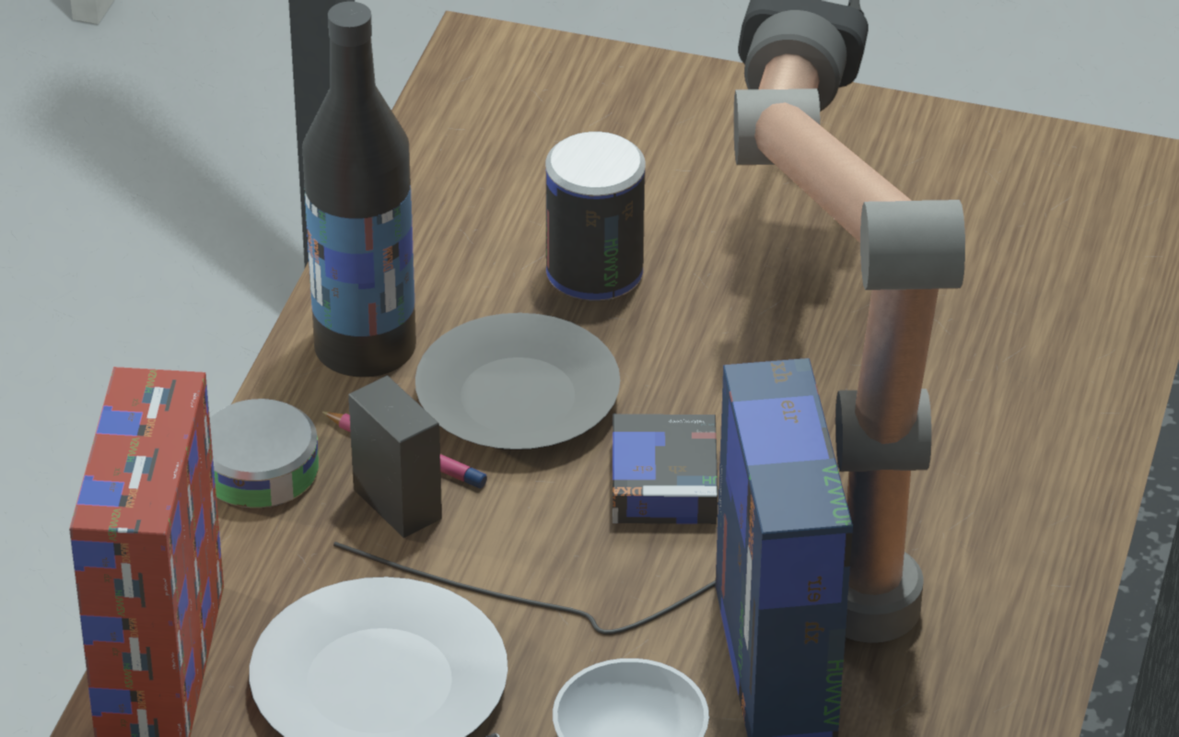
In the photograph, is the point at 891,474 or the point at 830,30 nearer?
the point at 891,474

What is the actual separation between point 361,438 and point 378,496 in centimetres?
4.6

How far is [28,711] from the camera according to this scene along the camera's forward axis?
147.55 inches

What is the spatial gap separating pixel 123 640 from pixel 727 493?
0.41 metres

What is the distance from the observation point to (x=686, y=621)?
2.57 meters

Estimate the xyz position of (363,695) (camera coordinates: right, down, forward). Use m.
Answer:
(-0.151, 0.219, 2.510)

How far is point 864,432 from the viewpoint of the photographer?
2441mm

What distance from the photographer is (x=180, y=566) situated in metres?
2.41

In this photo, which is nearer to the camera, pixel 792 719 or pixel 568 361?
pixel 792 719

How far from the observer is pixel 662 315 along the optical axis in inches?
110.70

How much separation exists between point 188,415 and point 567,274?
0.46 meters

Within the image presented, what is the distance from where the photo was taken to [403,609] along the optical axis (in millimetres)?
2562

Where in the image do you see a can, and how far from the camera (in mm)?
(262, 452), 2644 mm

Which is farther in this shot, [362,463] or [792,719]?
[362,463]

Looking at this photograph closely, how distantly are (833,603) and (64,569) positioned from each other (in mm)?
1667

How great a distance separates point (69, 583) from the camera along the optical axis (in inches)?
152.94

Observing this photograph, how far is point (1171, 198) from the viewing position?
2920 mm

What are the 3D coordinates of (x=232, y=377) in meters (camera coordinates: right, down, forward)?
(-0.393, 0.010, 4.128)
